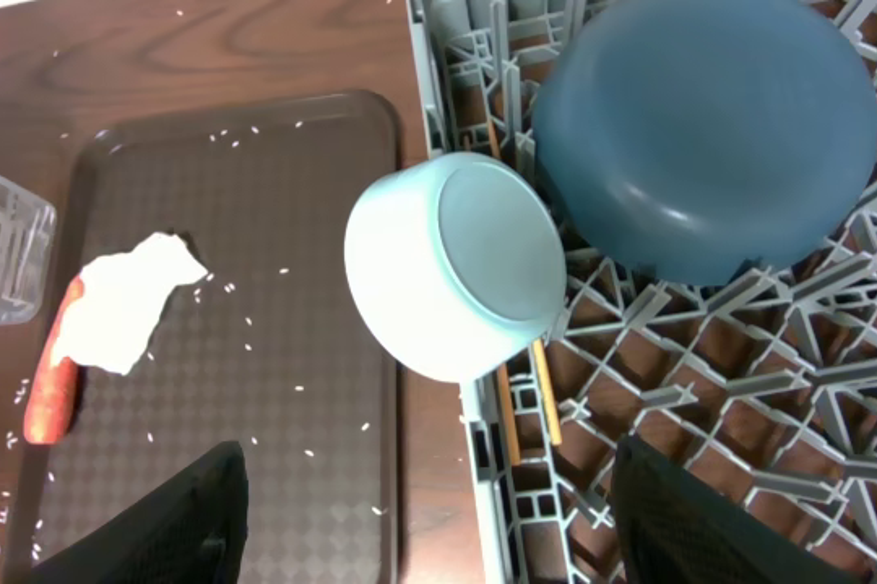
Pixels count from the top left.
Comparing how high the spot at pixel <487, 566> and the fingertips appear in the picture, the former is lower.
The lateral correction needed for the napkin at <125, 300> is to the left.
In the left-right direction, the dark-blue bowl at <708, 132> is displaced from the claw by 14.9 cm to the right.
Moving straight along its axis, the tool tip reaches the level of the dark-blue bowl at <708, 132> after 22.0 cm.
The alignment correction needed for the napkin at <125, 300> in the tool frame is 25.2 cm to the left and 11.7 cm down.
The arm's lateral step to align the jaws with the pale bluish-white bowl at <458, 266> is 1.2 cm to the right.
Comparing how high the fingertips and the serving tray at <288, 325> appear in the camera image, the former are lower.
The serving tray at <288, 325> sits 32.8 cm from the gripper's fingertips.
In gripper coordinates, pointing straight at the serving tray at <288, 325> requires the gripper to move down.
